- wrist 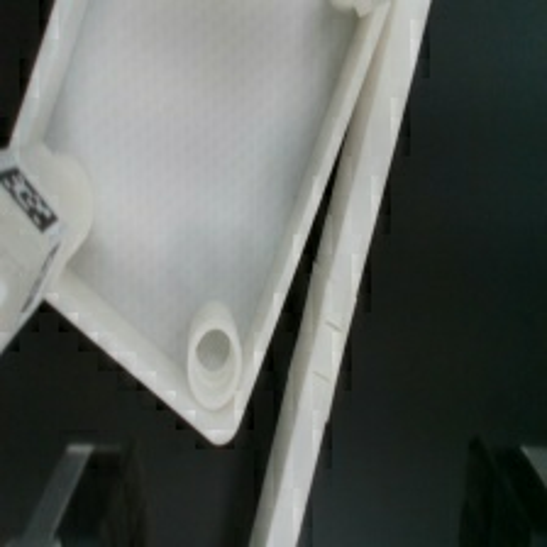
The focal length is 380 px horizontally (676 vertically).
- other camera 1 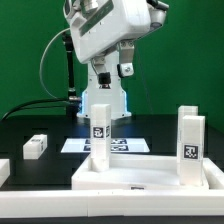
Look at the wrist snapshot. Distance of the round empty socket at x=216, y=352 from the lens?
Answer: Close to 25.8 centimetres.
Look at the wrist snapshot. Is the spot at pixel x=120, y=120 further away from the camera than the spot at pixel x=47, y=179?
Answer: Yes.
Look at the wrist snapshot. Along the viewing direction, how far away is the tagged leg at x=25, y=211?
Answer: 14.9 centimetres from the camera.
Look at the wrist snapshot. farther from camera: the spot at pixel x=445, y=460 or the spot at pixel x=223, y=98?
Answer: The spot at pixel x=445, y=460, by depth.
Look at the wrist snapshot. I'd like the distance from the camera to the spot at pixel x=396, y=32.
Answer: Estimated at 23.4 centimetres.
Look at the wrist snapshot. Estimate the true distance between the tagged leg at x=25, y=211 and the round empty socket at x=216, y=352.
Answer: Around 13.0 centimetres.
